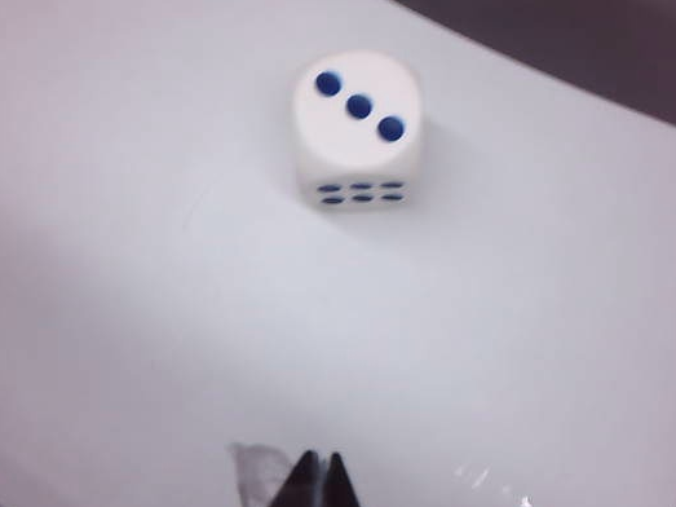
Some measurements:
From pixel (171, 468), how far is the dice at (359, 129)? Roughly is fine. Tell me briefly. About 246 mm.
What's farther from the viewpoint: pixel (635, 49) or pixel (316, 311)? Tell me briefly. My answer is pixel (635, 49).
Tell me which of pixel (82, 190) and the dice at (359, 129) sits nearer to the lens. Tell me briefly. That's the dice at (359, 129).
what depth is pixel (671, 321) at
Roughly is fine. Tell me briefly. Its depth is about 403 mm.
